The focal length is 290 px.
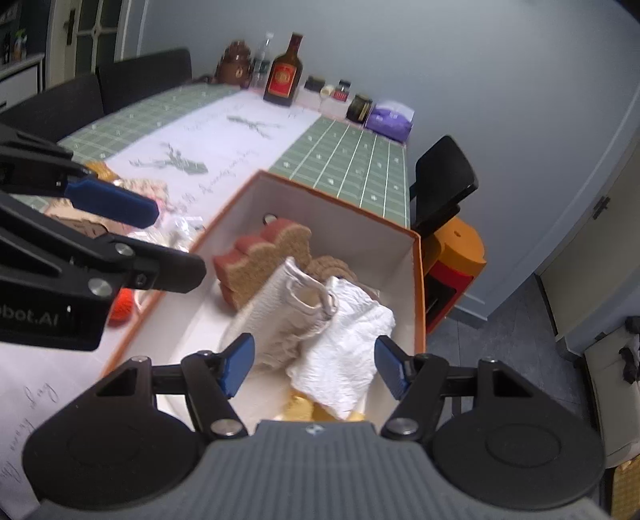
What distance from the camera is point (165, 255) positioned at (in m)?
0.109

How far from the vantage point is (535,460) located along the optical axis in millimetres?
37

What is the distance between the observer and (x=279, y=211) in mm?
373

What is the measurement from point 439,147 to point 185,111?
748mm

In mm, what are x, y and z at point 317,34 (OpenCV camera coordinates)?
(8, -824, 811)

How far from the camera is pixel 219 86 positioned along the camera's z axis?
0.881 meters

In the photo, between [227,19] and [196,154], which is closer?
[196,154]

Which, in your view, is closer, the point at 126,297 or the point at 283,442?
the point at 283,442

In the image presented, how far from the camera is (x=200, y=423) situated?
0.190 feet

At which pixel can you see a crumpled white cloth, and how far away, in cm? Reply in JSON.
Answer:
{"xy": [344, 360], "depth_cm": 27.9}

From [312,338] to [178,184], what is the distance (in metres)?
0.368

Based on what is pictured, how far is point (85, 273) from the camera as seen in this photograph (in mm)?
68

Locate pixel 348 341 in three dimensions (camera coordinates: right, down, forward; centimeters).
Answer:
(3.2, 7.0, 28.5)

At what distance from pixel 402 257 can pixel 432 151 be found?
63.3 centimetres

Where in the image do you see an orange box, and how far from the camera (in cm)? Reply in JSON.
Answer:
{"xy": [420, 288], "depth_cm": 29.2}

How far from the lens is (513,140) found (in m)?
0.878

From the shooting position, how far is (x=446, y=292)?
3.350ft

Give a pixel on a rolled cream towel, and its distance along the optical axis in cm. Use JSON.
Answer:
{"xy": [288, 308], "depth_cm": 24.7}

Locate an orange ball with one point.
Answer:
[120,308]

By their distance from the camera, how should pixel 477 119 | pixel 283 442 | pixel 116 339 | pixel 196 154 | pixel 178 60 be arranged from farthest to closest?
1. pixel 477 119
2. pixel 178 60
3. pixel 196 154
4. pixel 116 339
5. pixel 283 442

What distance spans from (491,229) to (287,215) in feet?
3.715
